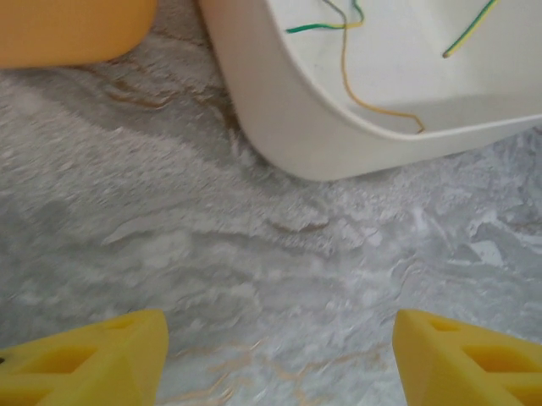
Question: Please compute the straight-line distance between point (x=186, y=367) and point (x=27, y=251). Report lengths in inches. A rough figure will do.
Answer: 3 in

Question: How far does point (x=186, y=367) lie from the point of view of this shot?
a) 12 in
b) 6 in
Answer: b

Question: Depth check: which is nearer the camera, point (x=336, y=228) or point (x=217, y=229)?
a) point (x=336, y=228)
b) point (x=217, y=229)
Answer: b

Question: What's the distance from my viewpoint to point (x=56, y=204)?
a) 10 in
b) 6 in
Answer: b

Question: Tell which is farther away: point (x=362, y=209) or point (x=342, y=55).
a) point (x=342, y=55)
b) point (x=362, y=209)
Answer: a

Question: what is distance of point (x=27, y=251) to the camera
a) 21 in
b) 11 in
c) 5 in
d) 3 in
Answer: c

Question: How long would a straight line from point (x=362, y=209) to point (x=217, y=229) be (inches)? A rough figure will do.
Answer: 4 in

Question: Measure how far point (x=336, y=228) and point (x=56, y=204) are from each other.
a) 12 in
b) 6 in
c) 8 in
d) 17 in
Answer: b

